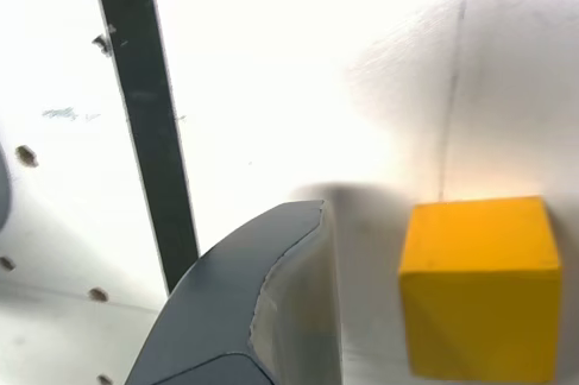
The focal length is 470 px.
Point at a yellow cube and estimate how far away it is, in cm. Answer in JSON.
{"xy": [479, 317], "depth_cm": 12.3}
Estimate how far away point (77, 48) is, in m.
0.156
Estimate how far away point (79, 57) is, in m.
0.158
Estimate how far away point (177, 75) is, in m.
0.152
